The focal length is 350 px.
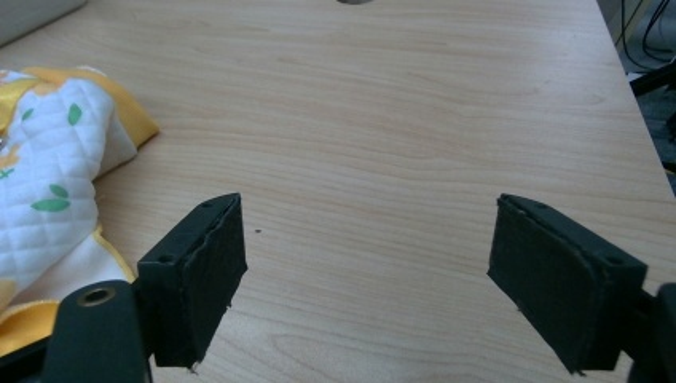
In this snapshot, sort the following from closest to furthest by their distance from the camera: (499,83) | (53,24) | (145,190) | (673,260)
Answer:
(673,260), (145,190), (499,83), (53,24)

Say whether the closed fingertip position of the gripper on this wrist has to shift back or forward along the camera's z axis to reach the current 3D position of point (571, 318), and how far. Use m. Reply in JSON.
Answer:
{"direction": "back", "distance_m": 0.043}

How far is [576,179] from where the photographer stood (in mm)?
194

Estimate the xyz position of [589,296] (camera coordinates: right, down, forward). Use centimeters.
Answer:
(4.7, 1.9, 6.5)

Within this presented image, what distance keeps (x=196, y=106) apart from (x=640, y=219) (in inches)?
11.36

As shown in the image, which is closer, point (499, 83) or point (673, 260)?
point (673, 260)

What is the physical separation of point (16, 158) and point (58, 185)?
2.7 cm

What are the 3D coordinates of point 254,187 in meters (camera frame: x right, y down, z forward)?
(-0.049, -0.003, 0.205)

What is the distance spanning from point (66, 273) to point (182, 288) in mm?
140

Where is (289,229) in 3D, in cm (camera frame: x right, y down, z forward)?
(-2.5, 1.9, 18.4)

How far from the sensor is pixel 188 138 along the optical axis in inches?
9.44

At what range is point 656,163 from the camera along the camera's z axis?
0.198m

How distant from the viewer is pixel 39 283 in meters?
0.157

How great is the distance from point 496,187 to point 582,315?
0.137 m

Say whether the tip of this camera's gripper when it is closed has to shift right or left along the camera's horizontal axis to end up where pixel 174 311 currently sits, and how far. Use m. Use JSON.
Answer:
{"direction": "left", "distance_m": 0.039}

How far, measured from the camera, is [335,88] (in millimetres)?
270

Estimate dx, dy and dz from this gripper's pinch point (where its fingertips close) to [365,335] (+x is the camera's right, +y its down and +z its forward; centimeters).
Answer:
(0.3, 5.2, 3.3)

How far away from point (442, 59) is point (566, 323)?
26.2 centimetres

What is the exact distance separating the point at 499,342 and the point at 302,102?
0.198 metres

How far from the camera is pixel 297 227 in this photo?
18.4cm

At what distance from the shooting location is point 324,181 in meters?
0.205

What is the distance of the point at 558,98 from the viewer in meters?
0.245

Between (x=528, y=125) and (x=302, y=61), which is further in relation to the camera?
(x=302, y=61)

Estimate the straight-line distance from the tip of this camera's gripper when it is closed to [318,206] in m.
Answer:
0.083

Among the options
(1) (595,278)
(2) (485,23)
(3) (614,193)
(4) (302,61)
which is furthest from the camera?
(2) (485,23)

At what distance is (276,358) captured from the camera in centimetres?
14.1

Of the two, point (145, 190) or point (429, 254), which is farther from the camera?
point (145, 190)
